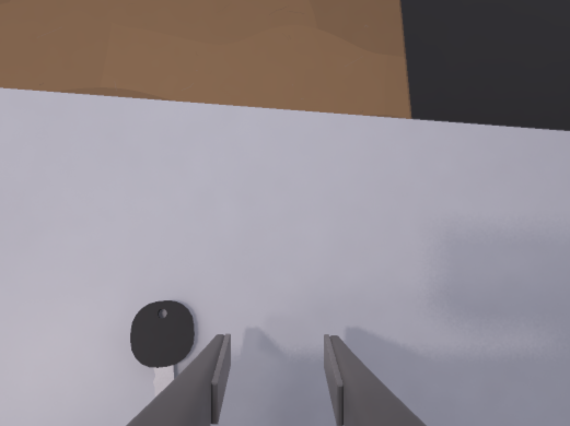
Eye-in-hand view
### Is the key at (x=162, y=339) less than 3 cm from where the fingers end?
Nope

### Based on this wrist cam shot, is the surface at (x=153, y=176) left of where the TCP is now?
Yep

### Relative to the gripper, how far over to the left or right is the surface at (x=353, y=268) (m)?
0.037 m right to line up with the surface at (x=353, y=268).

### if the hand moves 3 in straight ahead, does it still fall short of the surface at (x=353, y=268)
Nope

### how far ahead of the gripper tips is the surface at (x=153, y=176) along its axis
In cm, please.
4.7 cm along the approach axis.

